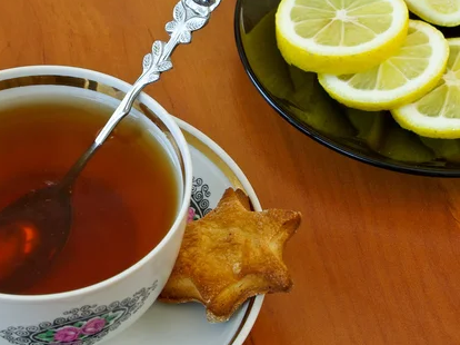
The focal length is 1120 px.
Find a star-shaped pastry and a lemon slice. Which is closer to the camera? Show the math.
Star-shaped pastry: at (231, 256), depth ≈ 35.8 cm
Lemon slice: at (340, 27), depth ≈ 44.0 cm
Depths: 35.8 < 44.0
Answer: star-shaped pastry
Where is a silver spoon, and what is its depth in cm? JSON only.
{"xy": [51, 204], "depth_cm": 37.2}
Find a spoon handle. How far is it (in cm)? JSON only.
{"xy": [161, 52], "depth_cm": 38.2}
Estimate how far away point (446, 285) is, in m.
0.388
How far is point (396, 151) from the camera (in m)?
0.414
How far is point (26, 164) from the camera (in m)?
0.383
